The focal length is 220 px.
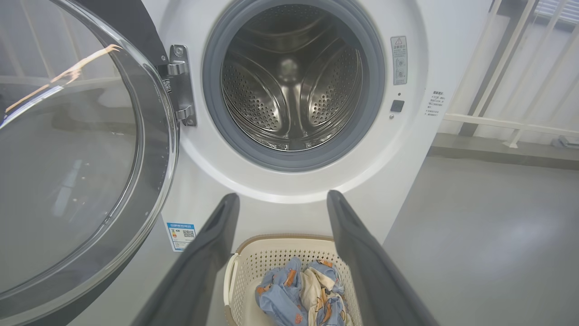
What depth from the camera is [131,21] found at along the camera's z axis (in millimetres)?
238

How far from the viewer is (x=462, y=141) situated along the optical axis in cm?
129.6

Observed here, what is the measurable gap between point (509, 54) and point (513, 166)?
0.615m

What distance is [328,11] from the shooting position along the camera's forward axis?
0.322 metres

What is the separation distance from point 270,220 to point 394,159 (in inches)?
11.62

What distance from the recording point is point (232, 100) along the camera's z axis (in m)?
0.419

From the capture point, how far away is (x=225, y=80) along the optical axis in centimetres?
38.7

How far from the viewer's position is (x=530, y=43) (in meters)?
0.984

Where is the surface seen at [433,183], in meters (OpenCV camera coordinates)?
(0.651, 0.118, 0.997)

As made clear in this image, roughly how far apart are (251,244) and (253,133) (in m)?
0.243

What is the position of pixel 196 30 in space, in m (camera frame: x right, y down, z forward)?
(-0.133, -0.186, 0.324)

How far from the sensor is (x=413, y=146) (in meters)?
0.431

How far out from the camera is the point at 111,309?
45.1 centimetres

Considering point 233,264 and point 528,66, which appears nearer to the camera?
point 233,264

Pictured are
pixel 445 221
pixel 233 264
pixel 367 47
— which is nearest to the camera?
pixel 367 47

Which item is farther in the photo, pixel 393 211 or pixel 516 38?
pixel 516 38

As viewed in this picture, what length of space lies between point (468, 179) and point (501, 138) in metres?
0.513
